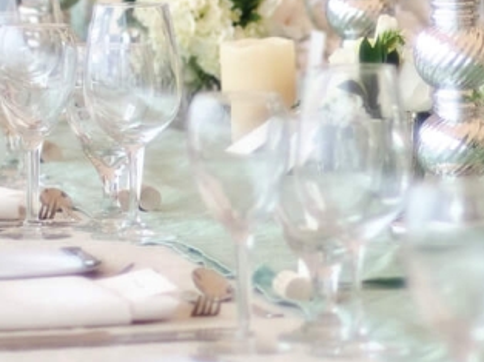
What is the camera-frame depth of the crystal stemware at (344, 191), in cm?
355.6
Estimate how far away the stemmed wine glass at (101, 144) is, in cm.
404.3
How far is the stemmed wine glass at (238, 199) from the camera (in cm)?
357.1
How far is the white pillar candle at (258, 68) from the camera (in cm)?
442.0
